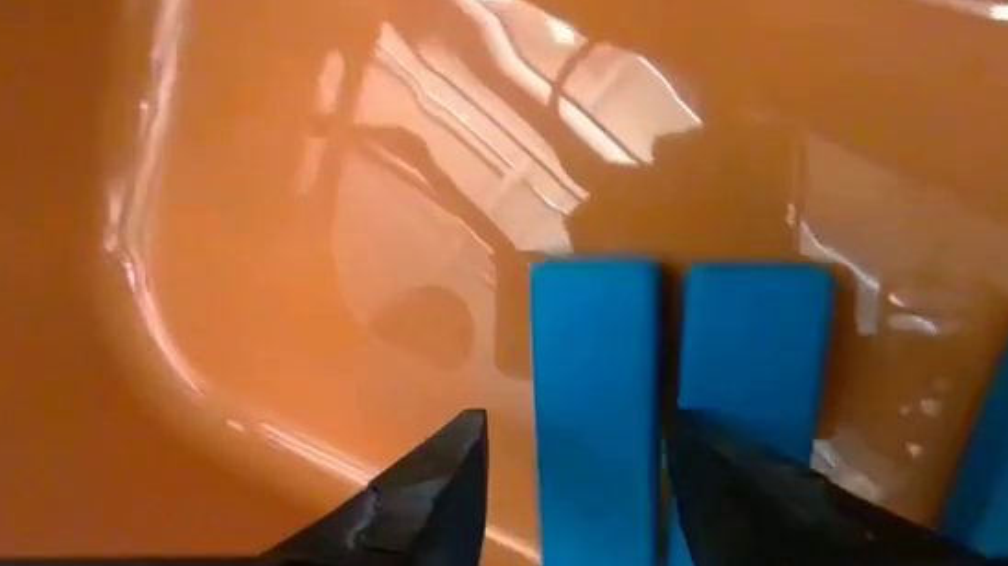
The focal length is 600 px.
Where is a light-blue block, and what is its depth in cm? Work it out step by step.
Location: (595, 298)
Endpoints: (538, 439), (655, 439)
Size in the image = 655 - 538 = 117 px
Physical size ≈ 2.3 cm
Depth = focal length * physical size / size in the image = 600 * 2.3 / 117 = 11.8 cm
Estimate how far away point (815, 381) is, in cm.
10.3
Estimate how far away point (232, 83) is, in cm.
14.4
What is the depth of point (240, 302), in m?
0.156
